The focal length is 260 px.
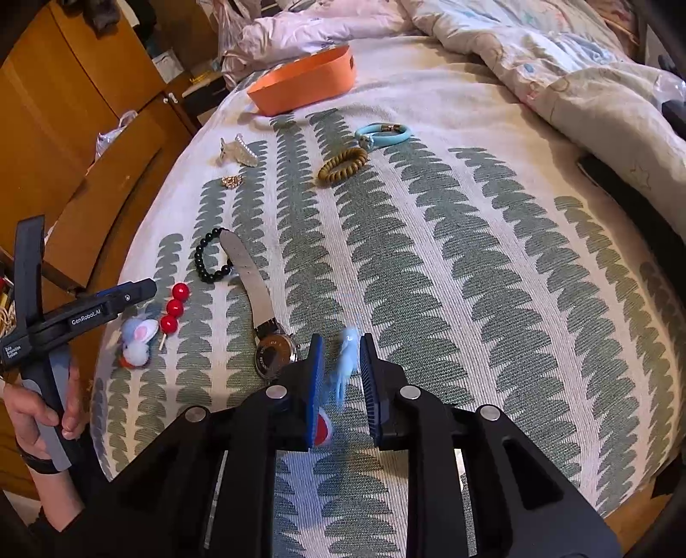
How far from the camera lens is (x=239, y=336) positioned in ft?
0.689

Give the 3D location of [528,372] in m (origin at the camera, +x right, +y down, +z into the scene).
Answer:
(0.119, 0.061, 0.128)

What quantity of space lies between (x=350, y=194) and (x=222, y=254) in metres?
0.151

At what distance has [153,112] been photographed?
100.4cm

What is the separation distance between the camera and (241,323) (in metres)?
0.216

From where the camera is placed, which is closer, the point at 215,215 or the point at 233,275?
the point at 233,275

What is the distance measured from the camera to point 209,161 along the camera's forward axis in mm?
386

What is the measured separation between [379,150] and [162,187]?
1.485 ft

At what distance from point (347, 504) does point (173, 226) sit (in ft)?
1.246

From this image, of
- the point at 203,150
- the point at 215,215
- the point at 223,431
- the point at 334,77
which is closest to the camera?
the point at 223,431

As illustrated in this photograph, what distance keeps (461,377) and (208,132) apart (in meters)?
0.623

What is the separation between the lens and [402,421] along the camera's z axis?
0.070 m

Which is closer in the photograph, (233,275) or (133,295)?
(133,295)

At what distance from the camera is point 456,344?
0.151 meters

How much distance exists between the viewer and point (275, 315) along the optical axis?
0.689 feet

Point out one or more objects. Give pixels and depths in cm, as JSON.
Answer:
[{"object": "orange tray", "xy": [299, 86], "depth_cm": 36.1}, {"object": "watch", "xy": [257, 295], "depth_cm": 22.4}]

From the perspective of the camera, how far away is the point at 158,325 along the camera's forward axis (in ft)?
0.774

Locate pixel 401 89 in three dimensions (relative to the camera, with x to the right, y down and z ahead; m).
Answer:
(0.101, -0.299, 0.344)
